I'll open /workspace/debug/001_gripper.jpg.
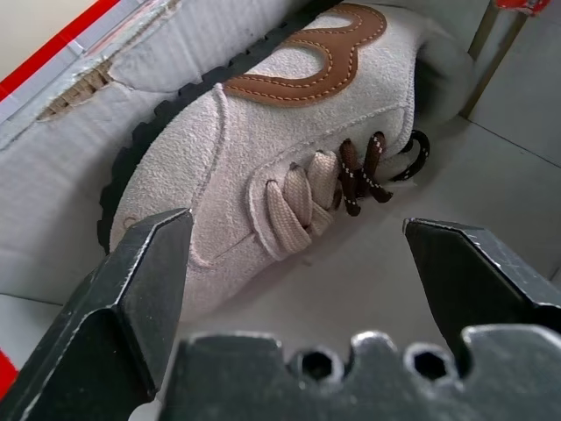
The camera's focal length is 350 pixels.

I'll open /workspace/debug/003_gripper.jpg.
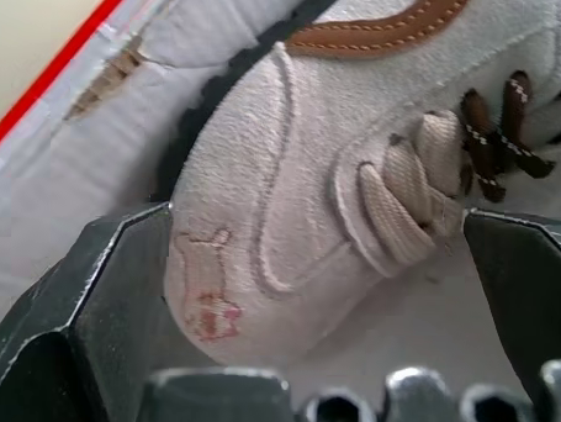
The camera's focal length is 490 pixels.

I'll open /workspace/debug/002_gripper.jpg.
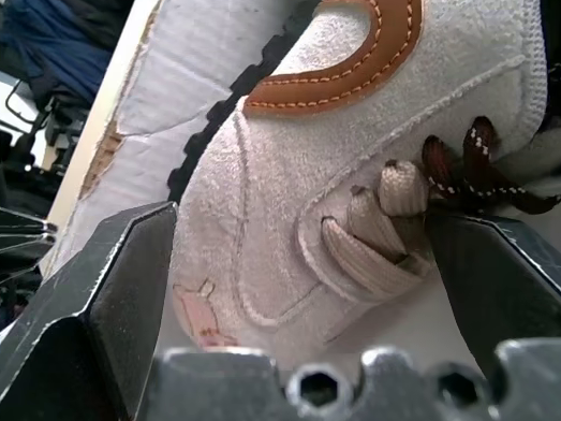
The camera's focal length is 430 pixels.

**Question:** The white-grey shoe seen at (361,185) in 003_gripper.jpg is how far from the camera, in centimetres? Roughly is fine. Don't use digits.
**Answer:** Eleven centimetres.

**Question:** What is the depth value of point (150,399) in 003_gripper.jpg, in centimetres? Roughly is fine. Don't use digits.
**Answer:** Five centimetres.

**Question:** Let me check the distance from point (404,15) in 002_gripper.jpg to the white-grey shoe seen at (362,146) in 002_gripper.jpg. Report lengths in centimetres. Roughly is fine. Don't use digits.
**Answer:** Three centimetres.

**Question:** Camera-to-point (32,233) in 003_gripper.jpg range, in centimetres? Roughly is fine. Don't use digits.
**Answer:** Twelve centimetres.

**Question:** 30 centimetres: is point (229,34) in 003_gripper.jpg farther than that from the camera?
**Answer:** Nope.

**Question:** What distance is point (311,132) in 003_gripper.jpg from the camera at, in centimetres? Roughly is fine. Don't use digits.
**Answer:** Twelve centimetres.

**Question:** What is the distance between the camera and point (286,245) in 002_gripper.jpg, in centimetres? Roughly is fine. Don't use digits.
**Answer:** Eleven centimetres.

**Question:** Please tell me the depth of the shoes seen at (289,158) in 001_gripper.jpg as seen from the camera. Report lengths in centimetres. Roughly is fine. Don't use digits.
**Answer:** Twelve centimetres.

